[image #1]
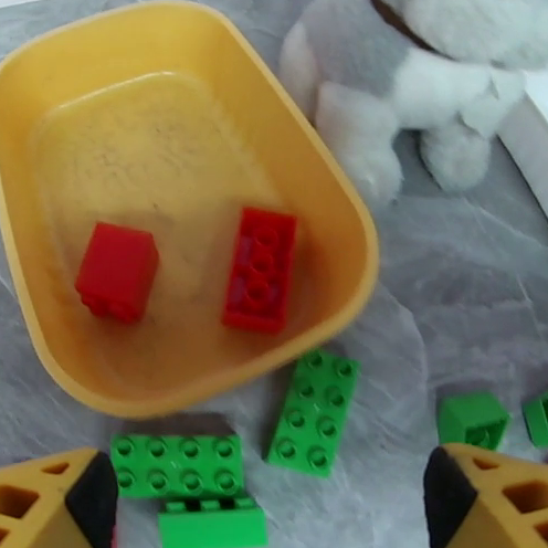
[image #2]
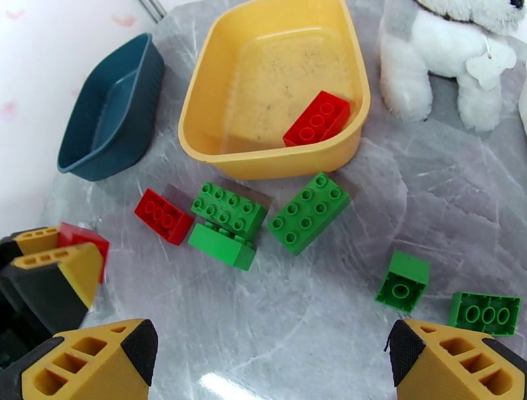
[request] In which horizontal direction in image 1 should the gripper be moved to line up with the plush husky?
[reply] right
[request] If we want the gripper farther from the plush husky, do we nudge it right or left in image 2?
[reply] left
